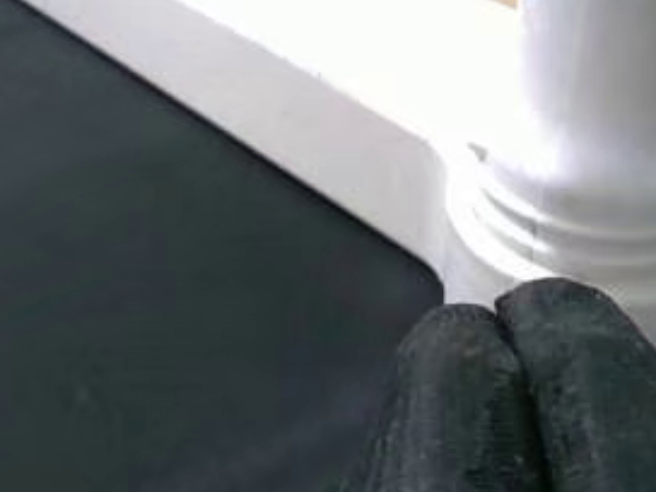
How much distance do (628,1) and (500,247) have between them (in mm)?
47

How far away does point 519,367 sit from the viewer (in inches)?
3.08

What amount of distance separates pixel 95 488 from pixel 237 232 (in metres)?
0.078

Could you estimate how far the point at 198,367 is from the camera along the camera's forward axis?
0.696 feet

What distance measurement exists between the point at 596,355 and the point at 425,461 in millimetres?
18

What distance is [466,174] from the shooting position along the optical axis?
0.171 meters

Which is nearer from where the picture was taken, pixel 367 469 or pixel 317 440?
pixel 367 469

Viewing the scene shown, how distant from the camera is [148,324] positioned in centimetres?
22.3

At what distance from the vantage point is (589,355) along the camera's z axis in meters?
0.075

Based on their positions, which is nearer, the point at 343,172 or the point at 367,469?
the point at 367,469

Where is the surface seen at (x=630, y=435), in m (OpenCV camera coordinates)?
(0.021, 0.013, 0.066)

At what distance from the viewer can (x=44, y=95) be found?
300 mm

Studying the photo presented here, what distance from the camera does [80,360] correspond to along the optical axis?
0.215 metres

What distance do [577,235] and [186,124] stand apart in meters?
0.157

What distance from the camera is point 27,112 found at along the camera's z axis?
293 millimetres

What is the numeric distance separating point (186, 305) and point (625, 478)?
17.2cm

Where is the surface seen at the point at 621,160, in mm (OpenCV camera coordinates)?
(45, -13, 146)

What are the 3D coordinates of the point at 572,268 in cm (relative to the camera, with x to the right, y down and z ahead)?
(3.9, 0.4, 15.3)

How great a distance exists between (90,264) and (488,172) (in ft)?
0.381

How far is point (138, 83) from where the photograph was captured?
0.302m
